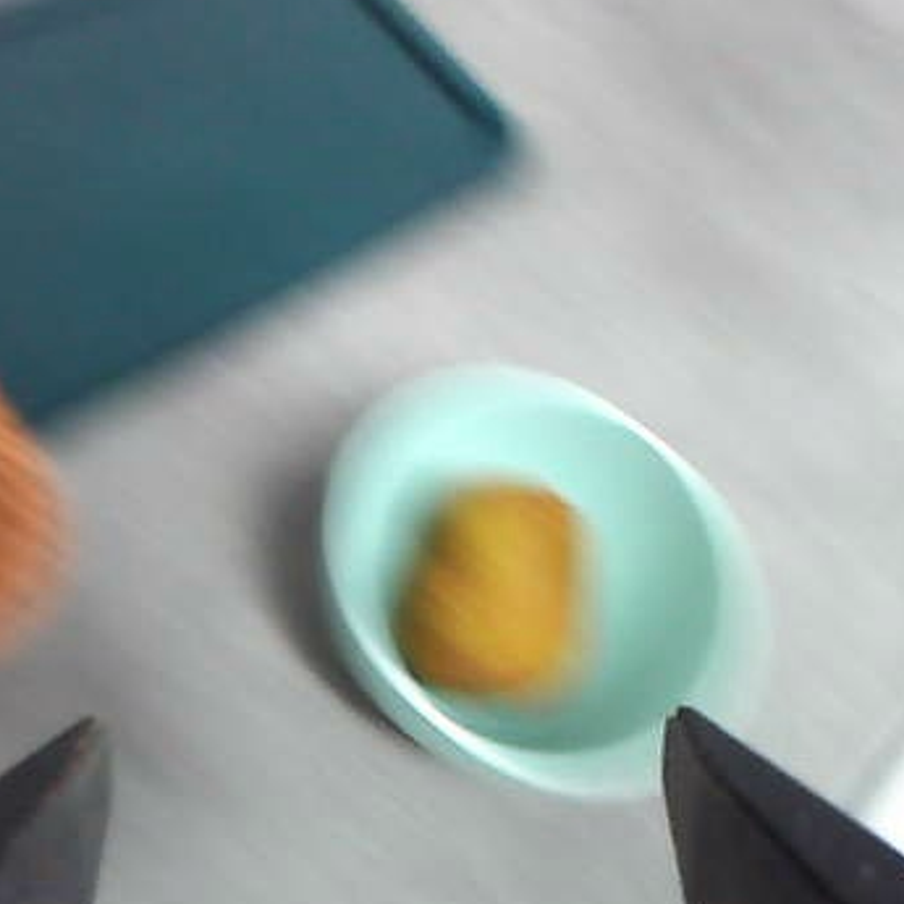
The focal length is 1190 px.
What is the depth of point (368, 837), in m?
0.33
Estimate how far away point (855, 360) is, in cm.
48.5
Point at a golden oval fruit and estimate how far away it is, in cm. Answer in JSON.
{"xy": [491, 606], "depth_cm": 32.4}
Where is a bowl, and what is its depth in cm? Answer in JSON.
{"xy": [677, 611], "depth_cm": 35.5}
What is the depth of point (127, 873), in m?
0.30
